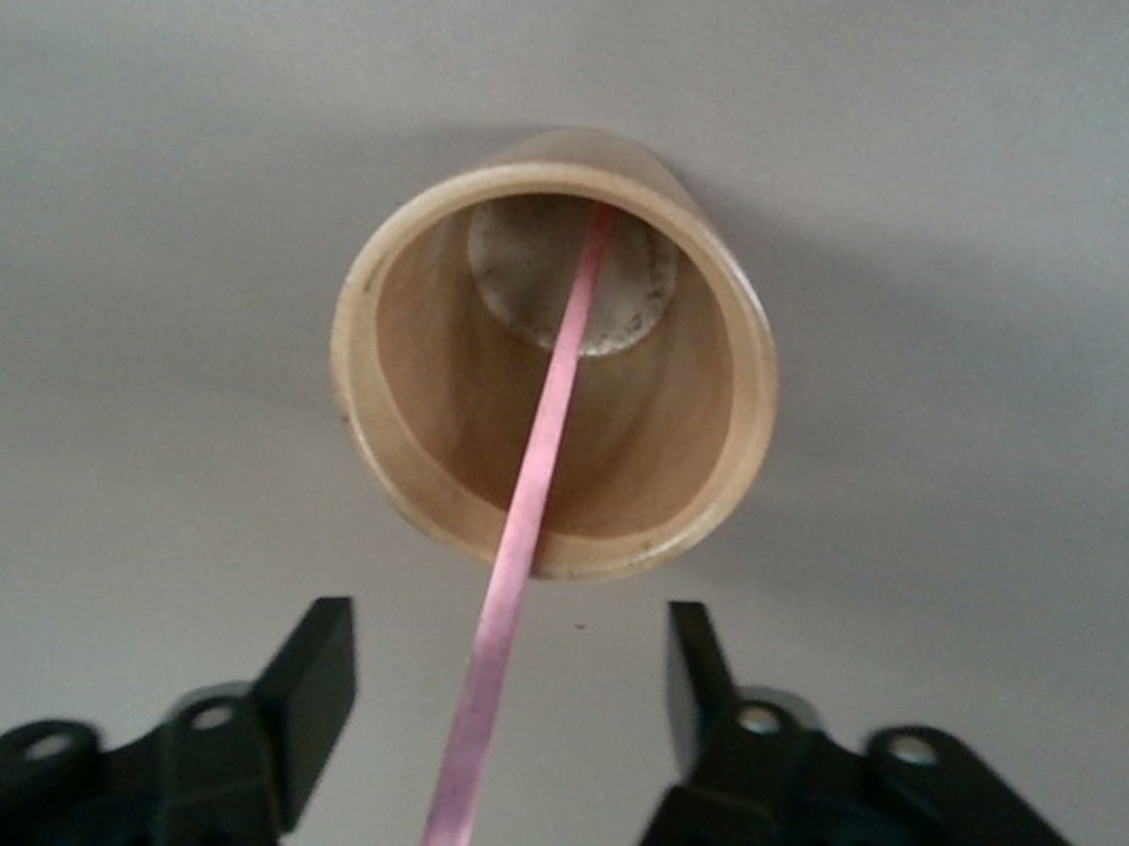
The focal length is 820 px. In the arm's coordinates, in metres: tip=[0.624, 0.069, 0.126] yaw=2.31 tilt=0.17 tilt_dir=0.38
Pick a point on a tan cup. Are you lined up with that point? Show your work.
Tan cup: pixel (647, 436)
Where the gripper would land: (516, 640)
Gap right in the picture ≈ 0.028 m
Gap up in the picture ≈ 0.023 m
Picture right, in the arm's axes = (cos(yaw), sin(yaw)) = (cos(2.31), sin(2.31)) = (-0.674, 0.739)
Picture up, in the arm's axes = (-sin(yaw), cos(yaw)) = (-0.739, -0.674)
Move = gap right × picture right + gap up × picture up = 0.028 × (-0.674, 0.739) + 0.023 × (-0.739, -0.674) = (-0.036, 0.005) m
New position = tip + move = (0.624, 0.069) + (-0.036, 0.005) = (0.588, 0.074) m
Length of the move = √((-0.036)² + 0.005²) = 0.036 m
Lined up (within 0.02 m)? 0.036 ≥ 0.02, so no
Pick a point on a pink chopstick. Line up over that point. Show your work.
Pink chopstick: pixel (544, 447)
Where the gripper would land: (516, 640)
Gap right in the picture ≈ 0.004 m
Gap up in the picture ≈ 0.033 m
Picture right, in the arm's axes = (cos(yaw), sin(yaw)) = (cos(2.31), sin(2.31)) = (-0.674, 0.739)
Picture up, in the arm's axes = (-sin(yaw), cos(yaw)) = (-0.739, -0.674)
Move = gap right × picture right + gap up × picture up = 0.004 × (-0.674, 0.739) + 0.033 × (-0.739, -0.674) = (-0.027, -0.019) m
New position = tip + move = (0.624, 0.069) + (-0.027, -0.019) = (0.597, 0.050) m
Length of the move = √((-0.027)² + (-0.019)²) = 0.033 m
Lined up before the move (within 0.02 m)? 0.033 ≥ 0.02, so no
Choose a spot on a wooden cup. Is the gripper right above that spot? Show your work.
Wooden cup: pixel (397, 405)
Where the gripper would land: (516, 640)
Gap right in the picture ≈ -0.025 m
Gap up in the picture ≈ 0.045 m
Picture right, in the arm's axes = (cos(yaw), sin(yaw)) = (cos(2.31), sin(2.31)) = (-0.674, 0.739)
Picture up, in the arm's axes = (-sin(yaw), cos(yaw)) = (-0.739, -0.674)
Move = gap right × picture right + gap up × picture up = -0.025 × (-0.674, 0.739) + 0.045 × (-0.739, -0.674) = (-0.016, -0.049) m
New position = tip + move = (0.624, 0.069) + (-0.016, -0.049) = (0.608, 0.020) m
Length of the move = √((-0.016)² + (-0.049)²) = 0.052 m
Lined up (within 0.02 m)? 0.052 ≥ 0.02, so no
